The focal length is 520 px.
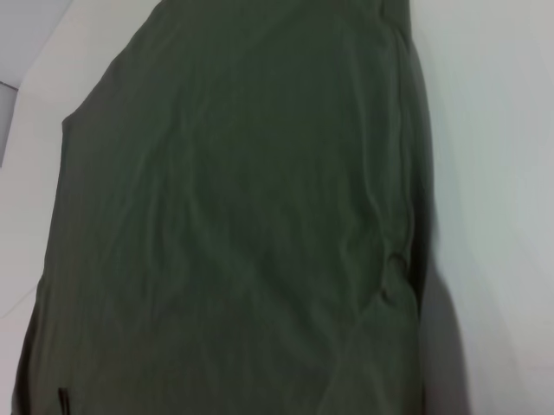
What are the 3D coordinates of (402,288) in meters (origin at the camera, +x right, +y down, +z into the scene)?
(0.051, 0.034, 0.224)

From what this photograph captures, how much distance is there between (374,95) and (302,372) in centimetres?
14.7

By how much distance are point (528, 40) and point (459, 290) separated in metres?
0.109

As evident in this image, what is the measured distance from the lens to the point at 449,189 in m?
0.227

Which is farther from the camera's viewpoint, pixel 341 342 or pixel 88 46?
pixel 88 46

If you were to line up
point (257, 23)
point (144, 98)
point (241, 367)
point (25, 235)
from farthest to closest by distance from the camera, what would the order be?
1. point (25, 235)
2. point (144, 98)
3. point (257, 23)
4. point (241, 367)

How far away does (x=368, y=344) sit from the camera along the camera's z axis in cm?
22.9

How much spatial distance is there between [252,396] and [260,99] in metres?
0.197

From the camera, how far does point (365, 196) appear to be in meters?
0.259

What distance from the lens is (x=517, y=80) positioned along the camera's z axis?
21.9cm

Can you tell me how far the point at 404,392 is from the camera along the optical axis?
0.688 feet

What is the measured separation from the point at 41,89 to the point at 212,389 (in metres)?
0.819

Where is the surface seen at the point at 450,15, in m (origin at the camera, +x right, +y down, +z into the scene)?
(0.082, -0.095, 0.259)

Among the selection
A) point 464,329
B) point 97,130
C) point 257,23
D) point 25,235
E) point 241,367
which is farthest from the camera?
point 25,235

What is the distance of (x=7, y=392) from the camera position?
0.602m

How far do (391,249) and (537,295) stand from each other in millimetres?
65

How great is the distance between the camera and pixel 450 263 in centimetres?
21.6

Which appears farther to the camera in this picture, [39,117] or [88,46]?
[39,117]

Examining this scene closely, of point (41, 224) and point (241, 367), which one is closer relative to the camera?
point (241, 367)

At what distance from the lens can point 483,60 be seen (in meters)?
0.235

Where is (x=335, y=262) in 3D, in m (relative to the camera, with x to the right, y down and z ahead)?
(0.026, 0.027, 0.261)

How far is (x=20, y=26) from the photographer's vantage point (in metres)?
1.001

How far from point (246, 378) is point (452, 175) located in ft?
0.501
